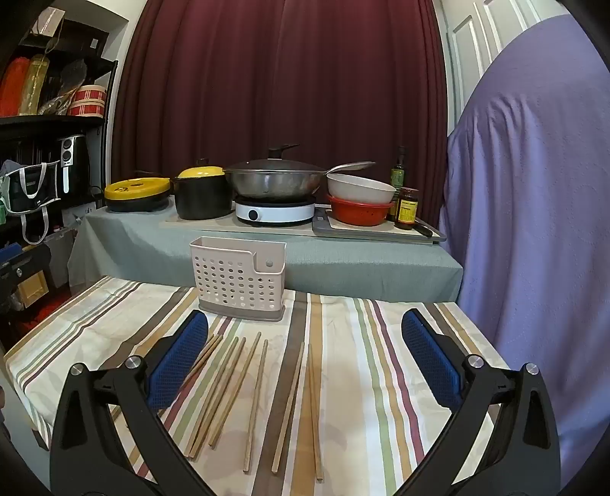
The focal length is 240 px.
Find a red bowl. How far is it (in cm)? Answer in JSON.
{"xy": [357, 214], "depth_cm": 67.0}
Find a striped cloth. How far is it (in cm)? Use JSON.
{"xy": [382, 417], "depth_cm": 23.9}
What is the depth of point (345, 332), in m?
0.42
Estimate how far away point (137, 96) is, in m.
0.85
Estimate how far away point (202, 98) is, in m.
0.93
